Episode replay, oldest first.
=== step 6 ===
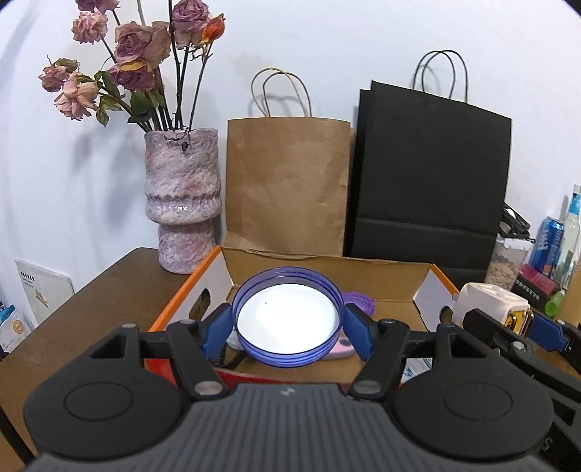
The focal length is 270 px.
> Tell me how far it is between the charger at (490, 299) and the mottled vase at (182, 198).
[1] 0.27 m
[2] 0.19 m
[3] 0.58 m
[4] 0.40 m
[4]
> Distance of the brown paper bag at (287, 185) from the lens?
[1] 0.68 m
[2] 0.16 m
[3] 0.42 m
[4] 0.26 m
[3]
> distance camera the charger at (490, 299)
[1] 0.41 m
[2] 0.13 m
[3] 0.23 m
[2]
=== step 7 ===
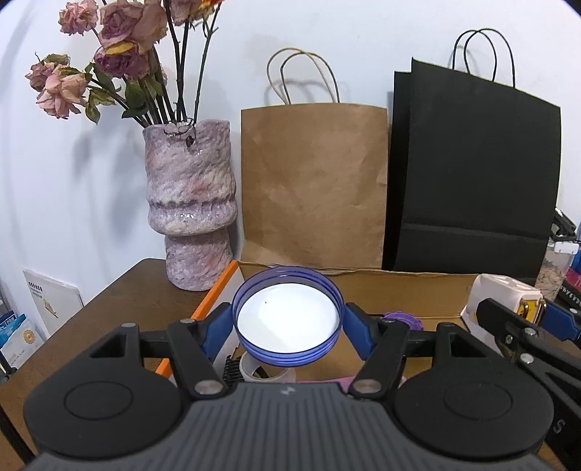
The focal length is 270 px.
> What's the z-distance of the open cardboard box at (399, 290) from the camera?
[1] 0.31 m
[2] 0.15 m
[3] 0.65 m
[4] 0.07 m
[1]
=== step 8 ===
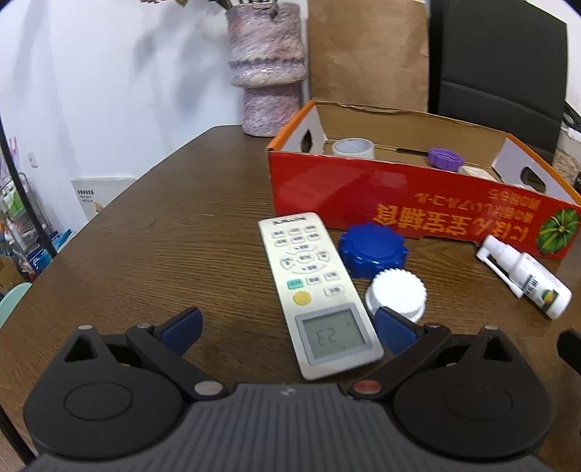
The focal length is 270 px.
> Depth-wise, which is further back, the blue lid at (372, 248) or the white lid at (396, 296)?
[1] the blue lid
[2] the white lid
[1]
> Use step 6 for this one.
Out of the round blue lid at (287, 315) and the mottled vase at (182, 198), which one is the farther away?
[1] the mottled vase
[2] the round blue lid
[1]
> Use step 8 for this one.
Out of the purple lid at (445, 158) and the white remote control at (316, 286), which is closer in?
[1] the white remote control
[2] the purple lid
[1]
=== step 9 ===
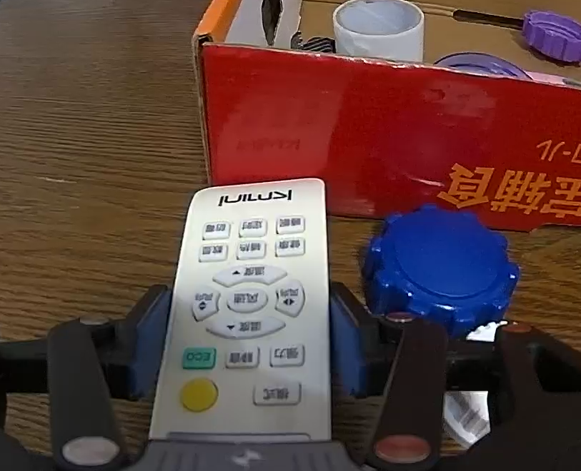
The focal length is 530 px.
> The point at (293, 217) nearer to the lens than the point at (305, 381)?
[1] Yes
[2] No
[2]
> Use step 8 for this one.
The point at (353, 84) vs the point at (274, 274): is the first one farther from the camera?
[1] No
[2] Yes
[2]
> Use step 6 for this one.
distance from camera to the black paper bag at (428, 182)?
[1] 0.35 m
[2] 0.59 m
[1]
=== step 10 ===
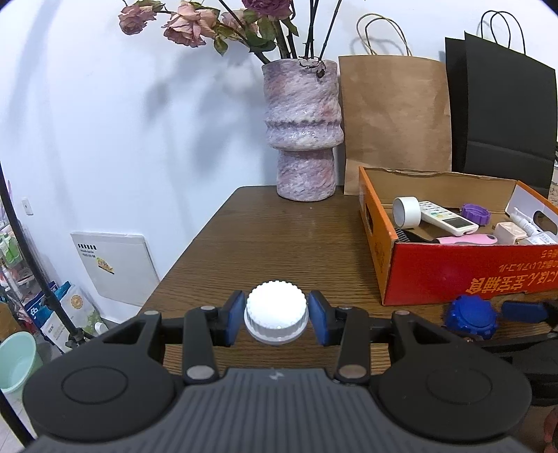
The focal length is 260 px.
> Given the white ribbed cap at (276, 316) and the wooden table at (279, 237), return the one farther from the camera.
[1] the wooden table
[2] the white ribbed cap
[1]
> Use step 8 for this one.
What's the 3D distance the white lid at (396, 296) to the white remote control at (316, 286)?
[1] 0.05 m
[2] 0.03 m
[1]
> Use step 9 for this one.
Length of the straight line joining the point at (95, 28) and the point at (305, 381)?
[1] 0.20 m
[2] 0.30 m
[2]
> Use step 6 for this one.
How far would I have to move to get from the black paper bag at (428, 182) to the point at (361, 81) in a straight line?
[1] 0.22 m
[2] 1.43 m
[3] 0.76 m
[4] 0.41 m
[1]
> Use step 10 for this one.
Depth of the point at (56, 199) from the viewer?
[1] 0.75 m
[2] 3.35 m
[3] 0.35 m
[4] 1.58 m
[1]
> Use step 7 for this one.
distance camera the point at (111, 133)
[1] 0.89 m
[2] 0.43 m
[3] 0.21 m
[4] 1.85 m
[2]
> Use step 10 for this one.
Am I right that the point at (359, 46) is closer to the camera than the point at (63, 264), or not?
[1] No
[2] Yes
[2]
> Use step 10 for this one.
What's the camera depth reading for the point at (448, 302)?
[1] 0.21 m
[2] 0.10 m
[1]
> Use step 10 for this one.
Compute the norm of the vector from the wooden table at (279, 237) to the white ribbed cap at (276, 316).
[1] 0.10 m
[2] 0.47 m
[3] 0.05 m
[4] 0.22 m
[4]
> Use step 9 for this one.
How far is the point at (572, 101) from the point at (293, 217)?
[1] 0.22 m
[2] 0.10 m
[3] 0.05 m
[2]
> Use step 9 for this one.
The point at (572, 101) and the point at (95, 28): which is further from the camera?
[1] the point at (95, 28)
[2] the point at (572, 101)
[1]
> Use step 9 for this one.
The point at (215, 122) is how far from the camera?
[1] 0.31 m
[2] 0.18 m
[2]
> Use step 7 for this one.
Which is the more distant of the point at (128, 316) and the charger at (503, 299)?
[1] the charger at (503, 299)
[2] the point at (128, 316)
[2]
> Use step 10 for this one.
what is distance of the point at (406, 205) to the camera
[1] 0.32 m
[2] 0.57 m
[1]
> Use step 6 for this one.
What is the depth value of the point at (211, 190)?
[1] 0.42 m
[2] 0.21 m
[1]
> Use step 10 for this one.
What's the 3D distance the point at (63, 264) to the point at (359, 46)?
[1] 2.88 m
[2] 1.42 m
[2]
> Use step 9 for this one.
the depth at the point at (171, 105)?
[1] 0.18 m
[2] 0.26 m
[2]
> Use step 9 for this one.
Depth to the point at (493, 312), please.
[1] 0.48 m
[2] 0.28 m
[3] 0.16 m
[3]
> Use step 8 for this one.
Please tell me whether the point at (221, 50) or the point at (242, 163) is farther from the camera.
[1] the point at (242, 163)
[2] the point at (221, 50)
[2]
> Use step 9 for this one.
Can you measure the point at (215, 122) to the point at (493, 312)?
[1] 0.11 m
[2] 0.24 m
[1]
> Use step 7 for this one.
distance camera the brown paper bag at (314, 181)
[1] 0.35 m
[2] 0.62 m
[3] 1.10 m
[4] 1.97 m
[1]
